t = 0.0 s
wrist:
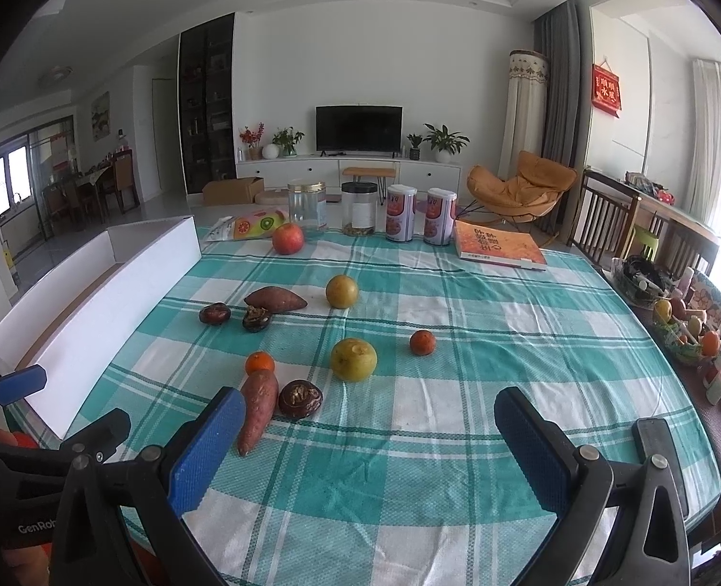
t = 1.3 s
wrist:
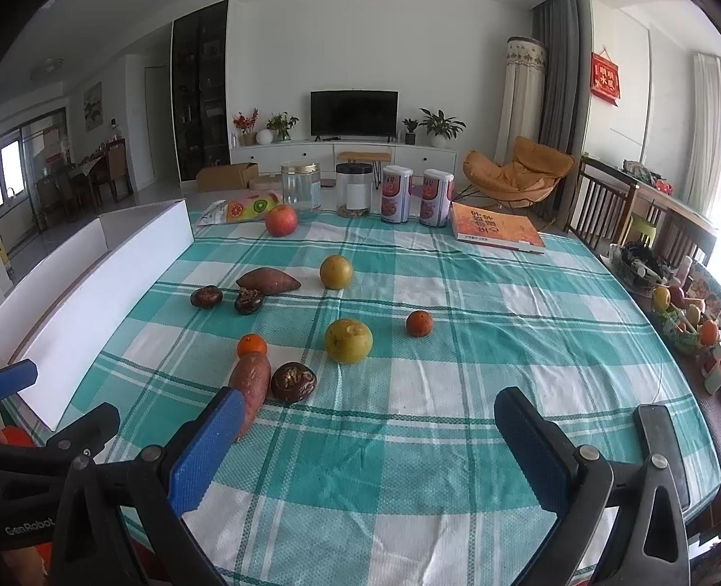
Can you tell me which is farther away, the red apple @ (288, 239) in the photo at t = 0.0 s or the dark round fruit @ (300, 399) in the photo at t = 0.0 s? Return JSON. {"result": "red apple"}
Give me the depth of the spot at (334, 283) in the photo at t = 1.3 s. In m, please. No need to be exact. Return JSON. {"result_m": 0.4}
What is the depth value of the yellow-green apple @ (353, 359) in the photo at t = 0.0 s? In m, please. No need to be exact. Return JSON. {"result_m": 0.3}
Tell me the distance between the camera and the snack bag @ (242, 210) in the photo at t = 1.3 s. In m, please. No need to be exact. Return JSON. {"result_m": 0.6}
